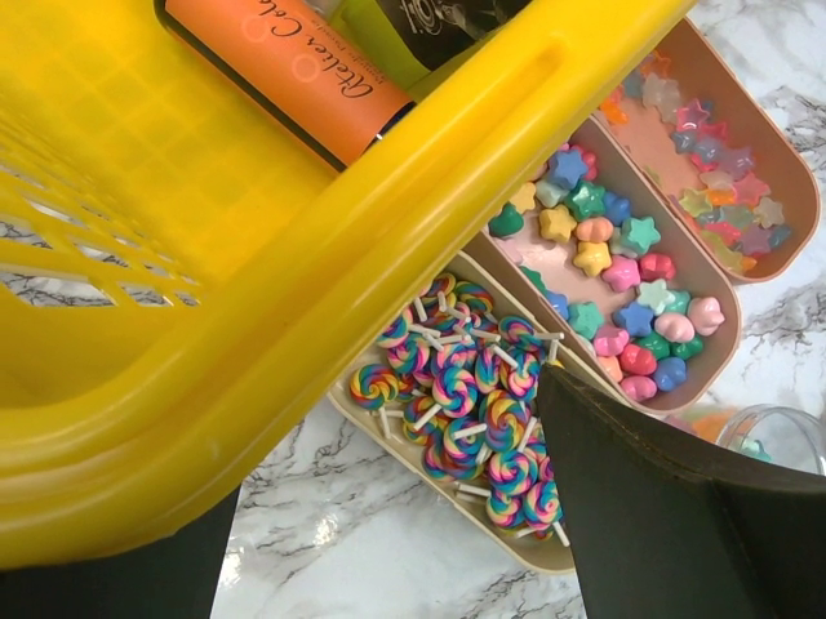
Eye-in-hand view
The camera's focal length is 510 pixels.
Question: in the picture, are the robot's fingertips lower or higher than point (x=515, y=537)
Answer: higher

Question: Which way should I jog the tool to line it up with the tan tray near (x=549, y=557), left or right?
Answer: right

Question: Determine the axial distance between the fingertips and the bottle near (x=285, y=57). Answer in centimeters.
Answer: 15.9 cm

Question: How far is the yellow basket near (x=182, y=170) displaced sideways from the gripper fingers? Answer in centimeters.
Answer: left by 11.8 cm

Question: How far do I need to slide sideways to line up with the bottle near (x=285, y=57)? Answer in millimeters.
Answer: left by 54 mm

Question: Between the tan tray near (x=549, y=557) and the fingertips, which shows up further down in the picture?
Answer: the tan tray near (x=549, y=557)

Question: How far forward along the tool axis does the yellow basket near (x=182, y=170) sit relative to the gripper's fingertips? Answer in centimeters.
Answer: 15.0 cm

